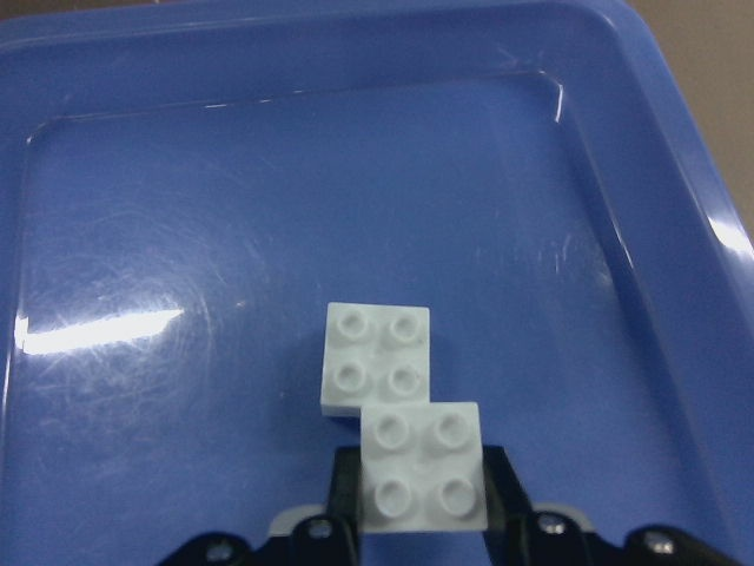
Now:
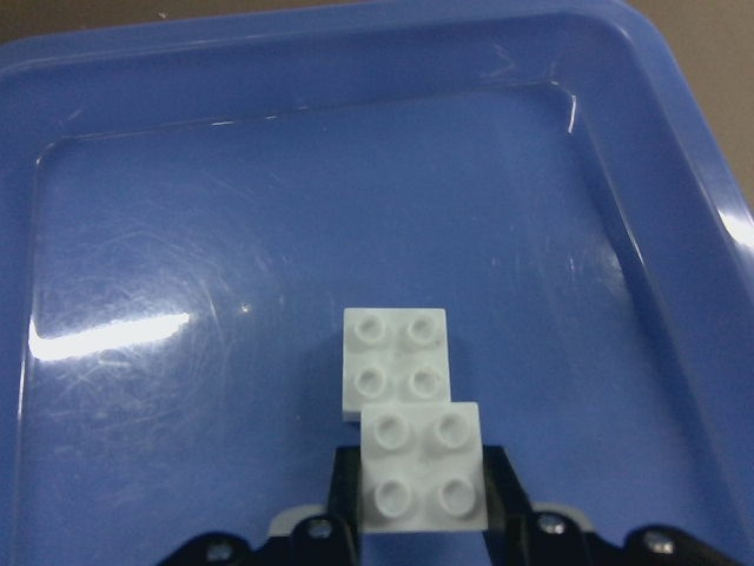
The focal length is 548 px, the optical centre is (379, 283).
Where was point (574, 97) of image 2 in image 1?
[561, 86]
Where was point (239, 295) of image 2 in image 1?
[226, 274]
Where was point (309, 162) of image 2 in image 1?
[298, 146]
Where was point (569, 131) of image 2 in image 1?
[556, 120]
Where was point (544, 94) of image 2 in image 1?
[533, 84]
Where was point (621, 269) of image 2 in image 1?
[604, 256]
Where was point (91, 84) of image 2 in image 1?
[83, 64]
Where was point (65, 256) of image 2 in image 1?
[54, 233]
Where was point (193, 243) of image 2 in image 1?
[182, 223]
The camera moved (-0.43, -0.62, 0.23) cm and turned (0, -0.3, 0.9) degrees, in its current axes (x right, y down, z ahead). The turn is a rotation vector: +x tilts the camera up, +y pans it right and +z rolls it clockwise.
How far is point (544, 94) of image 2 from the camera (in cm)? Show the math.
Same point in image 1: (533, 84)
Lens distortion: small
Without the rotation = (533, 84) rotated by (0, 0.3, -0.9) degrees = (533, 81)
Disparity in y = 81 - 94 = -13 px
Pixels from centre = 81 - 283 = -202 px
Depth = (focal length * move down - pixels from centre * move ahead) / disparity = (548 * (-0.62) - (-202) * 0.23) / (-13) = (-339.76 - (-46.46)) / (-13) = -293.3 / (-13) = 22.6 cm
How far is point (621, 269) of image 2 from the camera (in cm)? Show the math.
Same point in image 1: (604, 256)
Lens distortion: small
Without the rotation = (604, 256) rotated by (0, 0.3, -0.9) degrees = (607, 252)
Disparity in y = 252 - 269 = -17 px
Pixels from centre = 252 - 283 = -31 px
Depth = (focal length * move down - pixels from centre * move ahead) / disparity = (548 * (-0.62) - (-31) * 0.23) / (-17) = (-339.76 - (-7.13)) / (-17) = -332.63 / (-17) = 19.6 cm
